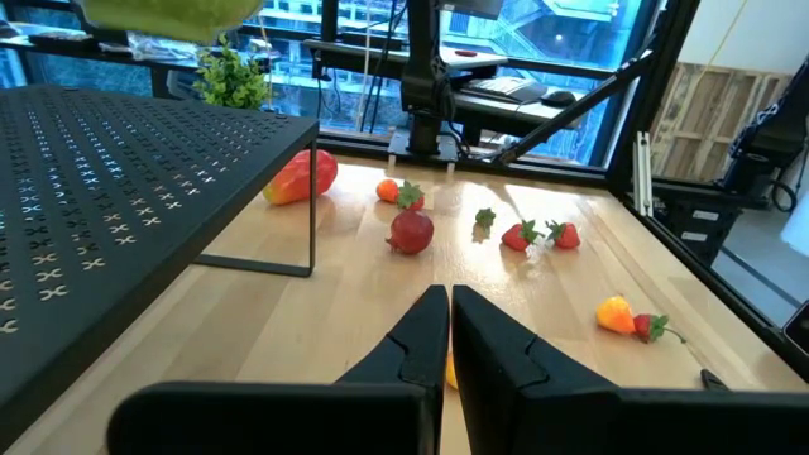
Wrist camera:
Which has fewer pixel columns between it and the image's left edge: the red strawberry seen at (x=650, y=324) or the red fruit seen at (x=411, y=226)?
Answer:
The red fruit
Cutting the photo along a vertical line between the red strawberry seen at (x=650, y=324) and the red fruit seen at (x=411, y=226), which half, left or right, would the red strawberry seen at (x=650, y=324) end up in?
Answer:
Right
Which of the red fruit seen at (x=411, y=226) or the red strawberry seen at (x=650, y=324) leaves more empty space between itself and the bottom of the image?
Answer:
The red fruit
